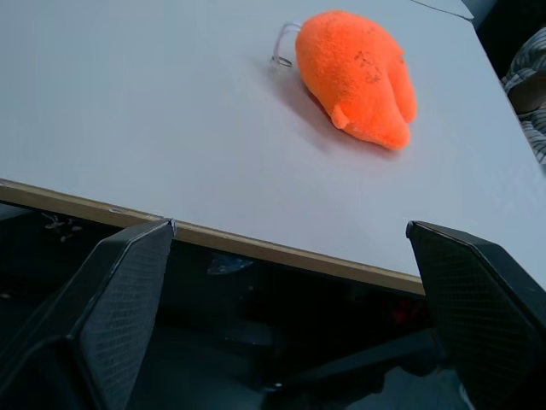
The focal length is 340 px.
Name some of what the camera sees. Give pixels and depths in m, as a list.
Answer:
- orange toy [358, 77]: 0.222 m

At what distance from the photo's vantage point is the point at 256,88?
25.9cm

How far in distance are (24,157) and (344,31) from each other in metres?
0.210

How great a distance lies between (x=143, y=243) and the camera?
79 millimetres

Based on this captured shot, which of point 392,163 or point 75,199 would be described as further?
point 392,163

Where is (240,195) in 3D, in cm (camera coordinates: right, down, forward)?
(-1.7, -0.6, 20.5)

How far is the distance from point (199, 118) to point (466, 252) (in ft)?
0.634

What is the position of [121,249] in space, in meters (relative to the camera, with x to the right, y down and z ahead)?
(-0.031, 0.010, 0.070)

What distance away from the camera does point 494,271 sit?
66 mm

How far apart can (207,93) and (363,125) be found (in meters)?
0.113

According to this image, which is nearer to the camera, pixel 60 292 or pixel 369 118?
pixel 60 292

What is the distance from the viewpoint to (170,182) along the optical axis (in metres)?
0.197

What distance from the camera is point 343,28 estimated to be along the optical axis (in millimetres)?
226

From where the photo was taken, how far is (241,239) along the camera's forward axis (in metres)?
0.190

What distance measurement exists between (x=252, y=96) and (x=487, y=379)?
0.227 m

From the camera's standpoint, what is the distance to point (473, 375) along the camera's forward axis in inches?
2.80

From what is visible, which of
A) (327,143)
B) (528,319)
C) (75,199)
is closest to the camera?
(528,319)

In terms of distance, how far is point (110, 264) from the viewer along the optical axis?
0.066 m
